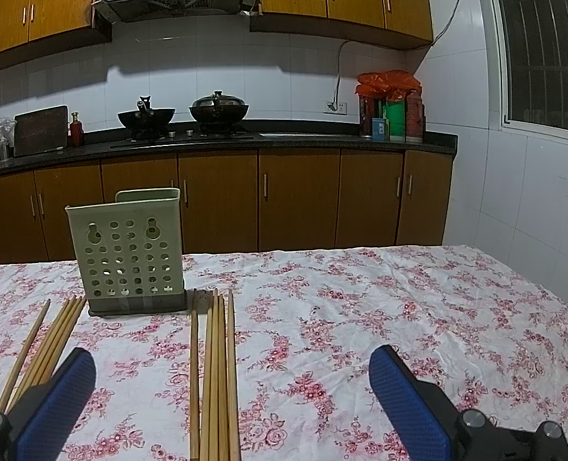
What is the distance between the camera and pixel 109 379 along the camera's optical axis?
262mm

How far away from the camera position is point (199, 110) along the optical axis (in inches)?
65.36

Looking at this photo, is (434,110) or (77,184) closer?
(77,184)

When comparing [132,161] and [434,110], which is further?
[434,110]

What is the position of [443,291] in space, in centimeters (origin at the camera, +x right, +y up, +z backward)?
(25.6, -9.0, -47.6)

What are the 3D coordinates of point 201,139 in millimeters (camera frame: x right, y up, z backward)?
(-398, 457, -1564)

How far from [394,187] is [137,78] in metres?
1.687

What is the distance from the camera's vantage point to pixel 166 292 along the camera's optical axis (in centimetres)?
38.2

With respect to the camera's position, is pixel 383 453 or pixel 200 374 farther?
pixel 200 374

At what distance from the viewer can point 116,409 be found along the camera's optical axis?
0.227 meters

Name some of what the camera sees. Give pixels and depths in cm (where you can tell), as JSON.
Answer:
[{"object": "table", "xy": [397, 338]}, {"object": "pale green perforated utensil holder", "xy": [128, 253], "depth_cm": 35.2}]

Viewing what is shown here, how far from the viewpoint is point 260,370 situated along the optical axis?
0.982 feet

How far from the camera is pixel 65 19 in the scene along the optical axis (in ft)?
4.104

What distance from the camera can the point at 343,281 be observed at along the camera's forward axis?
19.67 inches

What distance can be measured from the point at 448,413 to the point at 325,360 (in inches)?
10.11

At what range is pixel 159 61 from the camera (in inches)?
70.99

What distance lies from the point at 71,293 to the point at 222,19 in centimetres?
203.9

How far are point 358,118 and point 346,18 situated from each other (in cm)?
74.5
